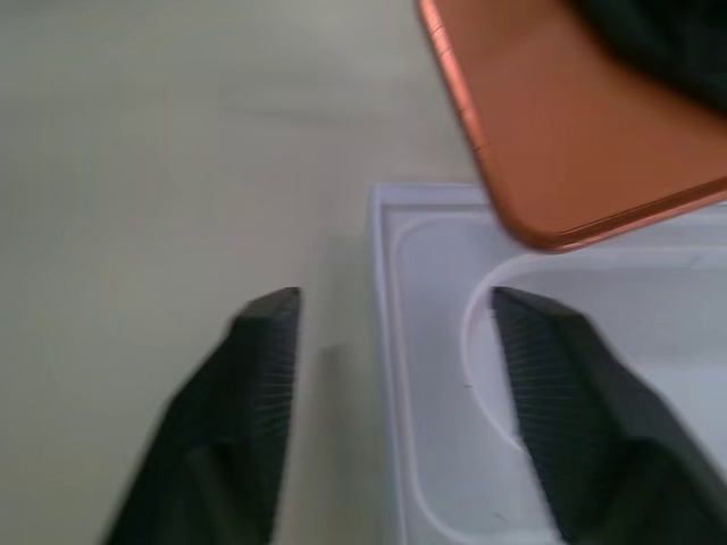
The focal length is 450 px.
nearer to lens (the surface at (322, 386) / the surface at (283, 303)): surface at (283, 303)
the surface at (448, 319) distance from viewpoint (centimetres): 12.3
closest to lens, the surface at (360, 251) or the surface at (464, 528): surface at (464, 528)
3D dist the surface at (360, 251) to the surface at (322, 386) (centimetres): 4.1
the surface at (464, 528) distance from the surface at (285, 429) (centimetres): 5.0
